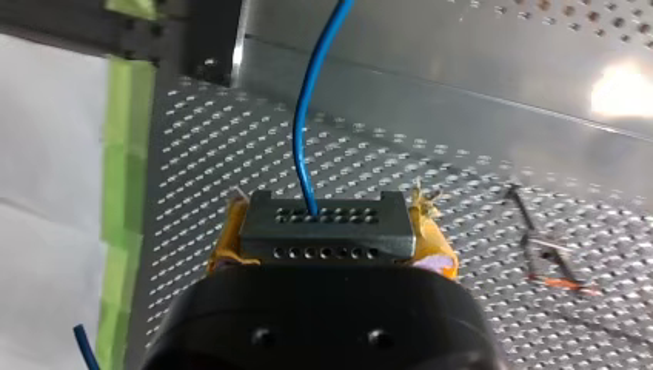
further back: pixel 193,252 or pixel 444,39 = pixel 193,252
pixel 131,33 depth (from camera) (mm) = 466
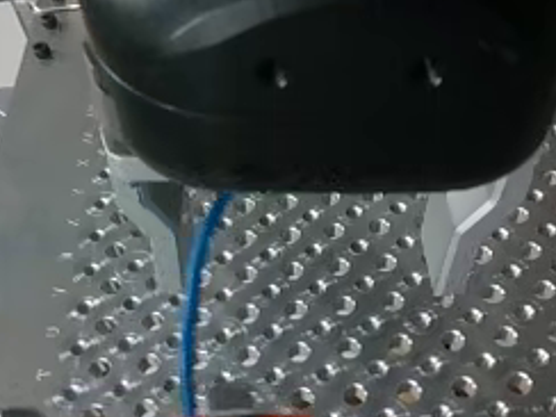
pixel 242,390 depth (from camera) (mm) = 267
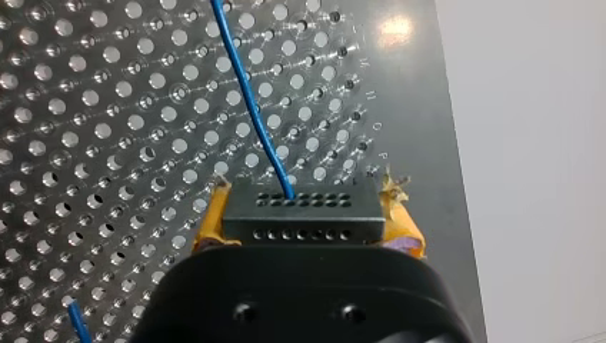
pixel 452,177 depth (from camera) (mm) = 284
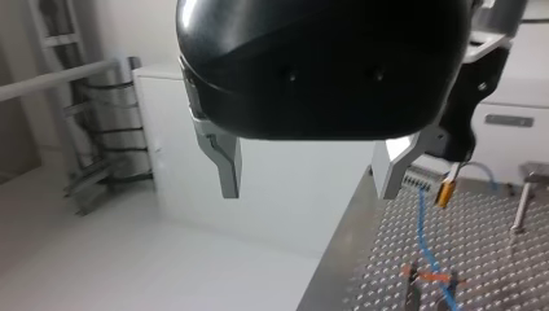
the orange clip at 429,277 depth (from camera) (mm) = 499
